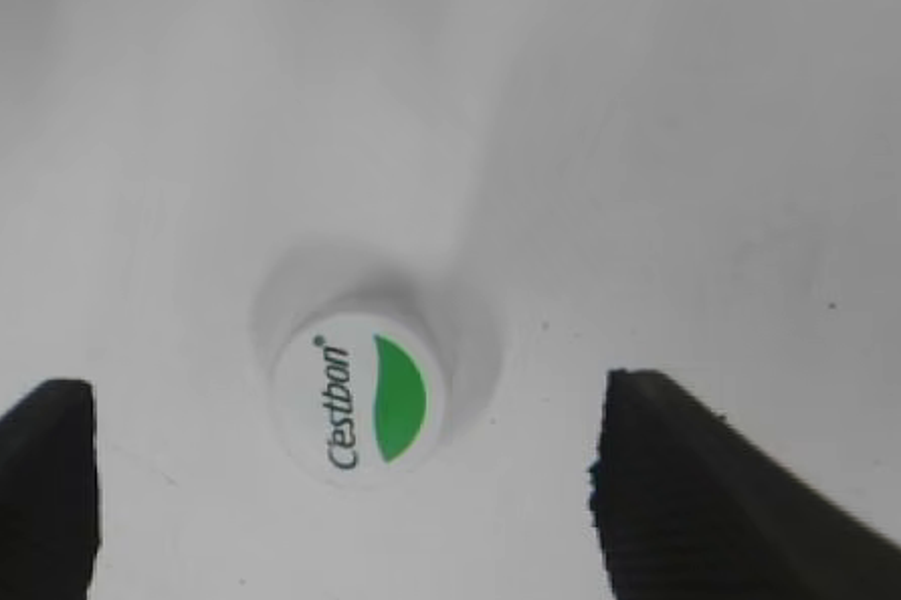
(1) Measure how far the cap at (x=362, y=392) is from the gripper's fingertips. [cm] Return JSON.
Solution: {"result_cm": 4.1}
